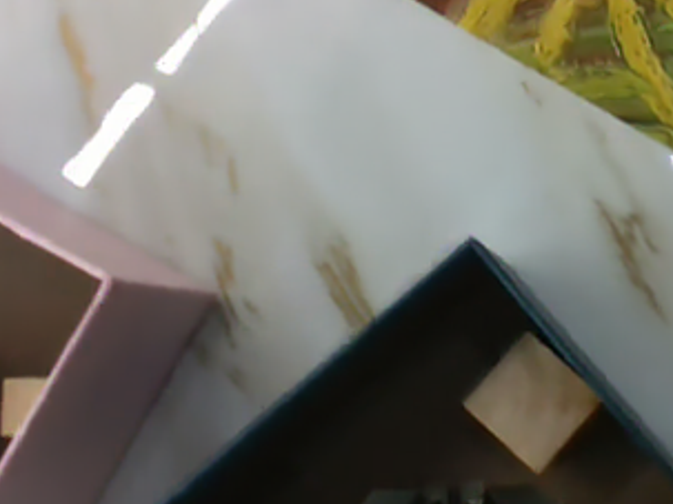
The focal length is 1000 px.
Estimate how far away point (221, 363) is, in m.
0.346
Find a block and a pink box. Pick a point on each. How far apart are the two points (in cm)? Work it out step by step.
Block: pixel (531, 400), depth ≈ 29.6 cm
Pink box: pixel (149, 303), depth ≈ 30.3 cm
Gap across the image ≈ 11.8 cm
Depth gap = 30.3 - 29.6 = 0.7 cm
Straight-line distance = √(gap across the image² + depth gap²) = √(11.8² + 0.7²) = 11.8 cm
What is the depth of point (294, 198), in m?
0.350
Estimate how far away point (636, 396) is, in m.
0.324
